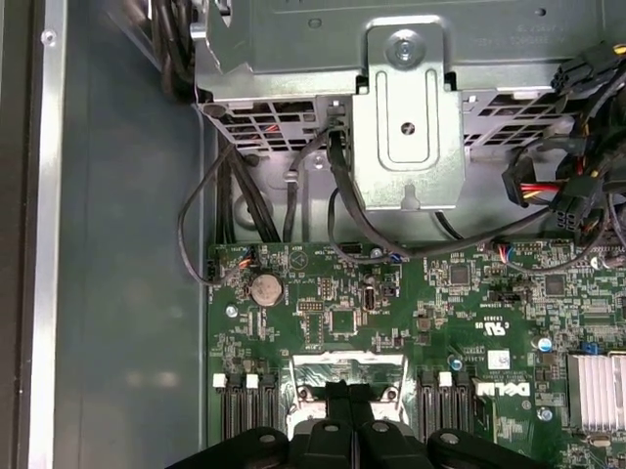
Prompt: What is the distance between the camera and the surface at (98, 152)? Roughly is fine. Use a full sentence.
Response: The surface at (98, 152) has a depth from the camera of 144 mm.

Prompt: I'd like the distance from the camera to the surface at (368, 267). Roughly is fine. Use a full sentence.
Response: The camera is separated from the surface at (368, 267) by 249 mm.

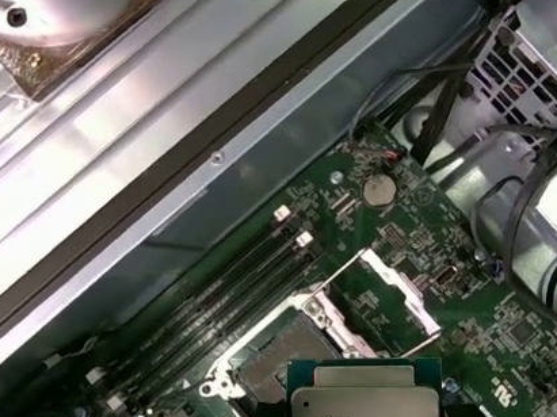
Prompt: What is the distance between the camera and the surface at (489, 127)? Roughly is fine. Use a full sentence.
Response: The surface at (489, 127) has a depth from the camera of 336 mm.

Prompt: I'd like the distance from the camera to the surface at (315, 348). Roughly is fine. Use a full sentence.
Response: The camera is separated from the surface at (315, 348) by 324 mm.

